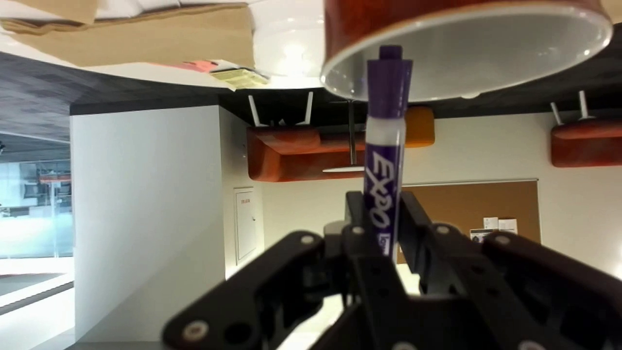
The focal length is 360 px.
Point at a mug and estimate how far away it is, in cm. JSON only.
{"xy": [482, 45], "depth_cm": 14.9}
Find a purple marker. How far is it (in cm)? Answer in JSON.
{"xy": [389, 69], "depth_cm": 13.3}
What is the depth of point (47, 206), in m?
5.528
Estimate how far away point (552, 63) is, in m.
0.127
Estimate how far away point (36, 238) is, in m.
5.533
